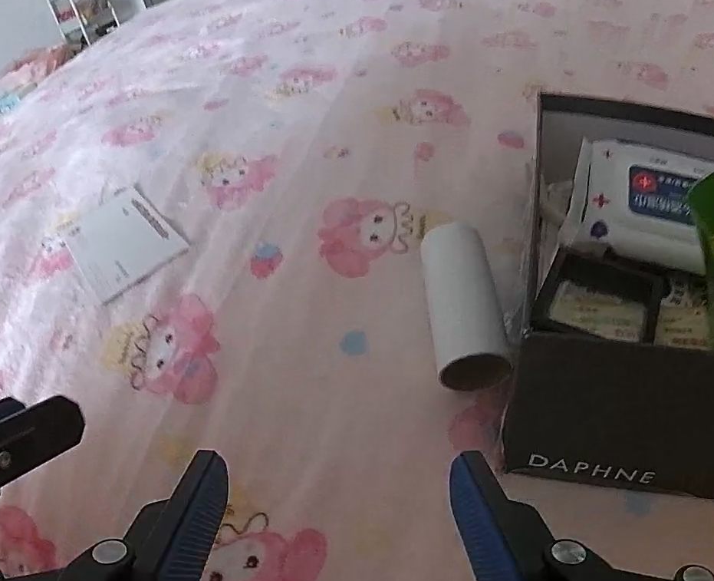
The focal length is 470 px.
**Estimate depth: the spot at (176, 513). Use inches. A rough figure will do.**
About 3 in

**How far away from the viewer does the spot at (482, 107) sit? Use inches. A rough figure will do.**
About 19 in

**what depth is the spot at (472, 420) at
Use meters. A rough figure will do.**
About 0.25 m

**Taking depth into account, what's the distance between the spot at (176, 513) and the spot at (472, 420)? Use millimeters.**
About 198 mm

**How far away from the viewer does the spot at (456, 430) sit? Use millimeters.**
About 246 mm

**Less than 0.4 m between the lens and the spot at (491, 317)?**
Yes

